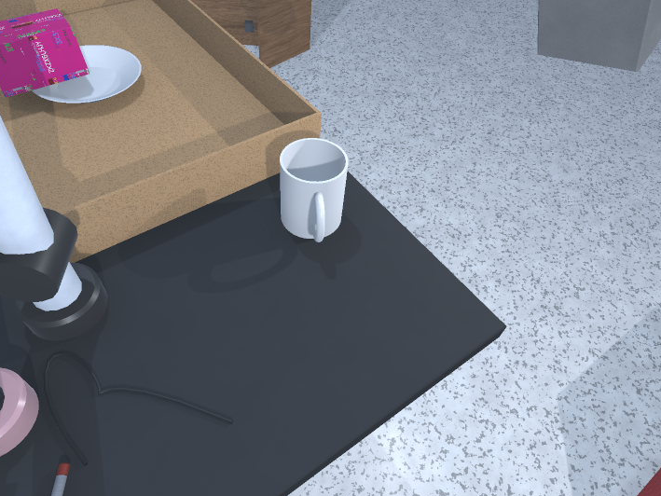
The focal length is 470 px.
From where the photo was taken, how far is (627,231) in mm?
1663

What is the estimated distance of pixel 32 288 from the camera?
1.397 feet

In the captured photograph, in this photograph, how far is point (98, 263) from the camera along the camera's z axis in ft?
1.821

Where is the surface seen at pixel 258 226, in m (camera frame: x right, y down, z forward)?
(-0.093, -0.028, 0.608)

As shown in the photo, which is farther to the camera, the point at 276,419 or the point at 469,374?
the point at 469,374

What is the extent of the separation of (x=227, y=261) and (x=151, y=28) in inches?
23.08

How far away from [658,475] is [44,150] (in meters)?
1.433

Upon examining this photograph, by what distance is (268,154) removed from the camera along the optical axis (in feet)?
2.078

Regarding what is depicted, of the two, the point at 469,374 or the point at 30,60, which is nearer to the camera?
the point at 30,60

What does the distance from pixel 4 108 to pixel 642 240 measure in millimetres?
1852

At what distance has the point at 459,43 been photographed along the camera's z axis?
244.2 centimetres

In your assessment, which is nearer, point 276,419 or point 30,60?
point 276,419

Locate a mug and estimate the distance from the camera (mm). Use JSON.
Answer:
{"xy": [309, 194], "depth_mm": 539}

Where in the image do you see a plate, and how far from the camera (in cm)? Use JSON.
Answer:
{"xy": [102, 78], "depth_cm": 77.5}

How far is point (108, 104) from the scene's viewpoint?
0.739 metres

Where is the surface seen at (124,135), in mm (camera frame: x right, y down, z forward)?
(-305, -166, 696)

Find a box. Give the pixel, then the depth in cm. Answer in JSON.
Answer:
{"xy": [30, 51], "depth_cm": 67.3}

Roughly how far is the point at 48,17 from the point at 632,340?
160.1cm

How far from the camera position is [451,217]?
1.647 m

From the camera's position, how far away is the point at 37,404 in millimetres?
444
